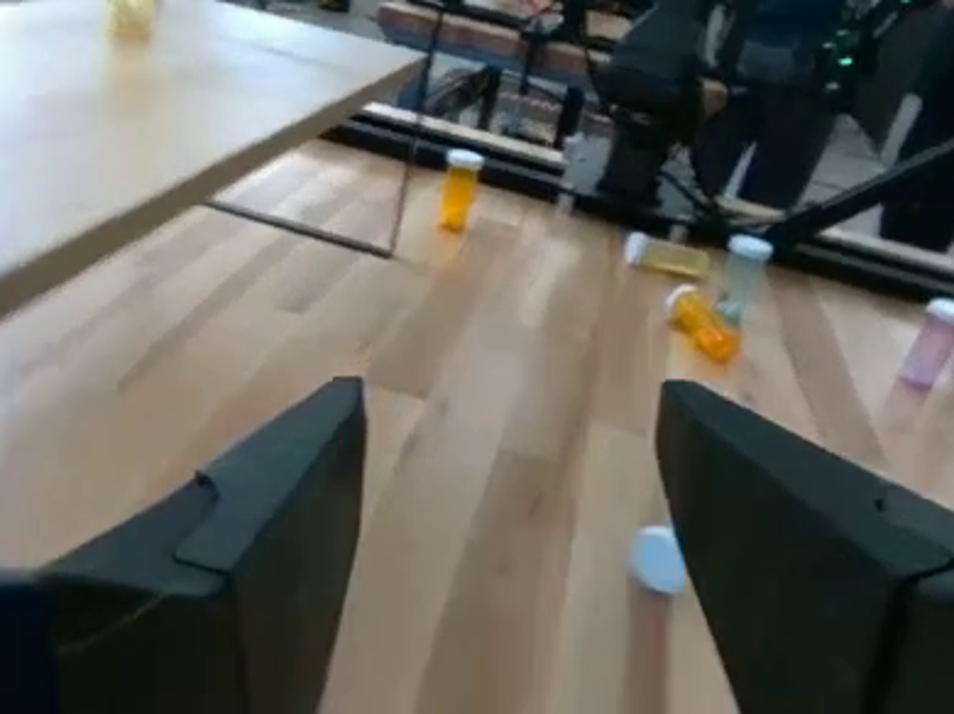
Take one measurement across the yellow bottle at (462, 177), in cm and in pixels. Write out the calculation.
Physical size ≈ 6.2 cm
Opposite edges: (453, 227), (467, 150)
Size in the image = sqrt((467 - 453)^2 + (227 - 150)^2) = 78 px
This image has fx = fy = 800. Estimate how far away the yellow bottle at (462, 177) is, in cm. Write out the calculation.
Distance = focal length * physical size / size in the image = 800 * 6.2 / 78 = 63.6 cm
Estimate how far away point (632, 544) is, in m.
0.35
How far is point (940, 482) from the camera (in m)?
0.45
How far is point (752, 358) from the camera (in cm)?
54.1
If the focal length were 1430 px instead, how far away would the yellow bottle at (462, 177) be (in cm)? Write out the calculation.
Distance = focal length * physical size / size in the image = 1430 * 6.2 / 78 = 113.7 cm
